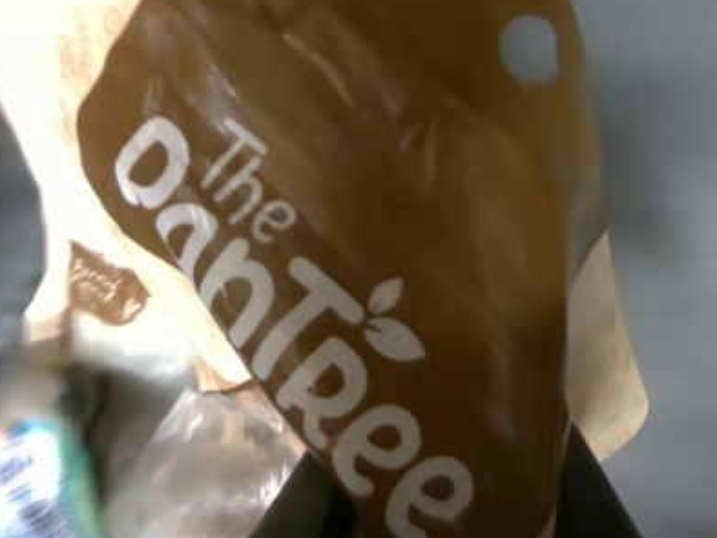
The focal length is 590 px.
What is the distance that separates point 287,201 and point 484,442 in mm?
35

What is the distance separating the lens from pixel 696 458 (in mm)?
138

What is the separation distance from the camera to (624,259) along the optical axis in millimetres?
126

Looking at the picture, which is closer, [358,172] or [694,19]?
[358,172]

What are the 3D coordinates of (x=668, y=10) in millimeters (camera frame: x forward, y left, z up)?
(104, -58, 49)

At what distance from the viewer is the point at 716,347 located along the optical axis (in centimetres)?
12.6

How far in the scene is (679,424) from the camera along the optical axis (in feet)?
0.447

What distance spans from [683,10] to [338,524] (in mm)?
106

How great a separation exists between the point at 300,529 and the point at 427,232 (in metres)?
0.035

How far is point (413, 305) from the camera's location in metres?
0.066

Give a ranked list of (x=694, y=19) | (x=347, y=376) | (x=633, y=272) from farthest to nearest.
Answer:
(x=633, y=272)
(x=694, y=19)
(x=347, y=376)

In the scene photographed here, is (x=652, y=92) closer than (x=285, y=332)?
No

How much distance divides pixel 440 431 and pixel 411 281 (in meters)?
0.017

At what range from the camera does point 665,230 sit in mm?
121

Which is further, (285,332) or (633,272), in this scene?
(633,272)

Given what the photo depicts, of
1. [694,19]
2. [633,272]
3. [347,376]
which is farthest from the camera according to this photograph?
[633,272]

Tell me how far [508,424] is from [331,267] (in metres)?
0.026

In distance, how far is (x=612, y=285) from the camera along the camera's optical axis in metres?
0.128

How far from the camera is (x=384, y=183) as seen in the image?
0.069 meters

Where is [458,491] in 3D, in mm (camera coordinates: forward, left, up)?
(64, -11, -24)

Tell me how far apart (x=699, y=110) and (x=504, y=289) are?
2.94 inches

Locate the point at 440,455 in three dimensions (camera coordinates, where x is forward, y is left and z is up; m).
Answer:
(0.064, -0.009, -0.020)

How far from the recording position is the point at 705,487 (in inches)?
5.51
